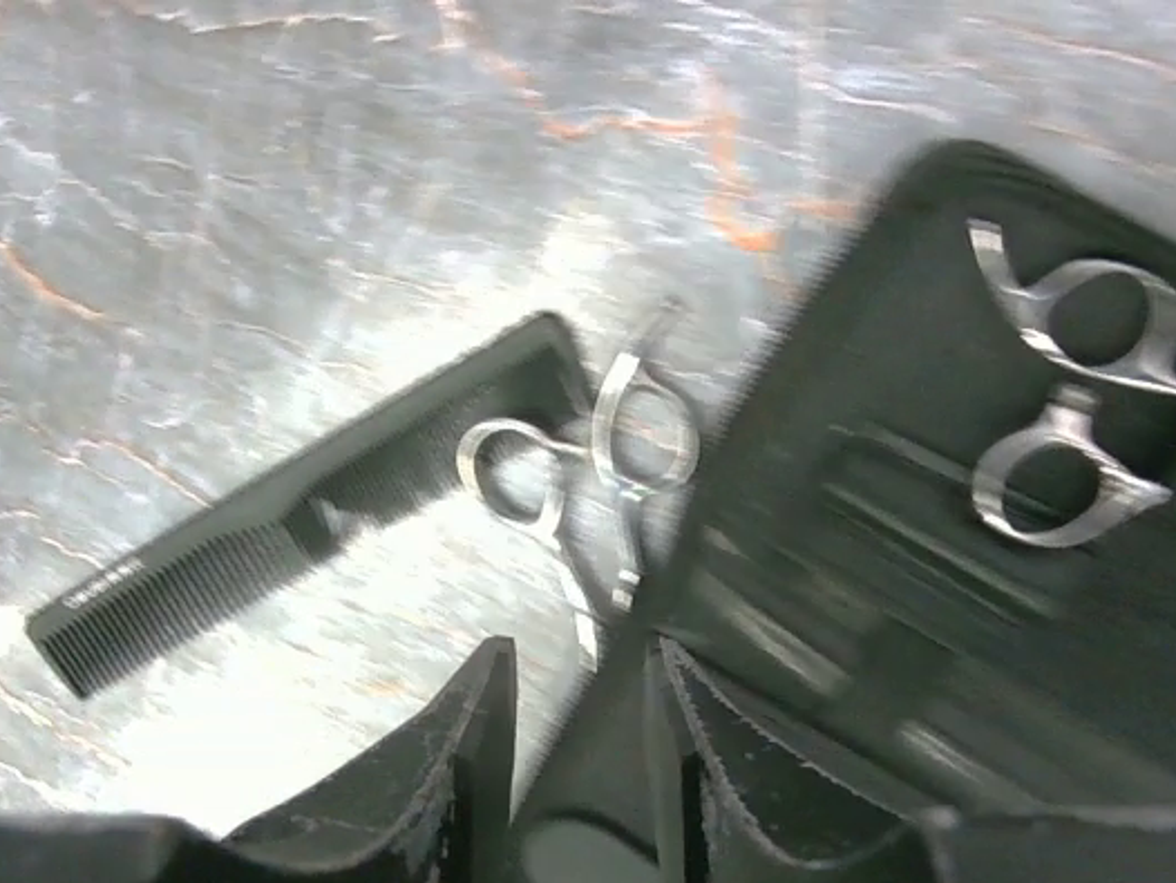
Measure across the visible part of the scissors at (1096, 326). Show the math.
Actual size ≈ 2.1 cm
Opposite edges: (1082, 373), (1116, 262)
Size in the image = √((1116 − 1082)² + (373 − 262)²) = 116 px
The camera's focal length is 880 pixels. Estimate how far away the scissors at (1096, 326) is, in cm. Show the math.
Distance = focal length × actual size ÷ size in the image = 880 × 2.1 ÷ 116 = 15.9 cm
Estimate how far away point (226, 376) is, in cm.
22.4
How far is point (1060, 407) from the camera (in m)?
0.174
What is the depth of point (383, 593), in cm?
23.0
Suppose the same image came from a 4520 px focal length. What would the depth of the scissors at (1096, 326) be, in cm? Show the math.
Distance = focal length × actual size ÷ size in the image = 4520 × 2.1 ÷ 116 = 81.8 cm
